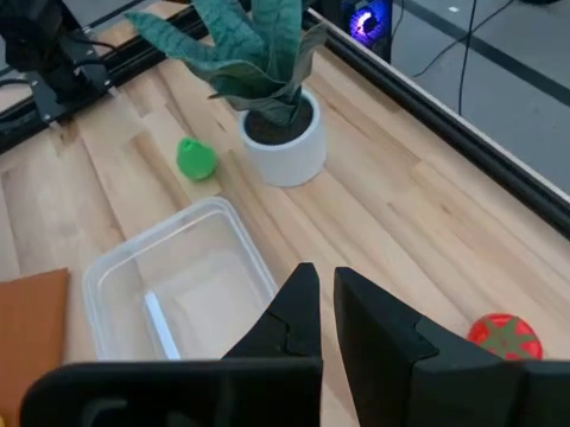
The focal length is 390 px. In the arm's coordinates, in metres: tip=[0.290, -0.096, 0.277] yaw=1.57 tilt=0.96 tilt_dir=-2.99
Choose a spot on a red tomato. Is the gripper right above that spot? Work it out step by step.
Red tomato: pixel (502, 333)
Where the gripper would land: (364, 410)
Offset right in the image ≈ 0.117 m
Offset up in the image ≈ 0.047 m
Image right, in the arm's axes = (cos(yaw), sin(yaw)) = (cos(1.57), sin(1.57)) = (0.001, 1.000)
Image up, in the arm's axes = (-sin(yaw), cos(yaw)) = (-1.000, 0.001)
Move = offset right × image right + offset up × image up = 0.117 × (0.001, 1.000) + 0.047 × (-1.000, 0.001) = (-0.047, 0.117) m
New position = tip + move = (0.290, -0.096) + (-0.047, 0.117) = (0.243, 0.021) m
Length of the move = √((-0.047)² + 0.117²) = 0.126 m
Lined up (within 0.02 m)? 0.126 ≥ 0.02, so no
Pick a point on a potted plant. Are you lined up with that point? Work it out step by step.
Potted plant: pixel (286, 148)
Where the gripper would land: (364, 410)
Offset right in the image ≈ -0.050 m
Offset up in the image ≈ 0.244 m
Image right, in the arm's axes = (cos(yaw), sin(yaw)) = (cos(1.57), sin(1.57)) = (0.001, 1.000)
Image up, in the arm's axes = (-sin(yaw), cos(yaw)) = (-1.000, 0.001)
Move = offset right × image right + offset up × image up = -0.050 × (0.001, 1.000) + 0.244 × (-1.000, 0.001) = (-0.244, -0.050) m
New position = tip + move = (0.290, -0.096) + (-0.244, -0.050) = (0.046, -0.146) m
Length of the move = √((-0.244)² + (-0.050)²) = 0.249 m
Lined up (within 0.02 m)? 0.249 ≥ 0.02, so no
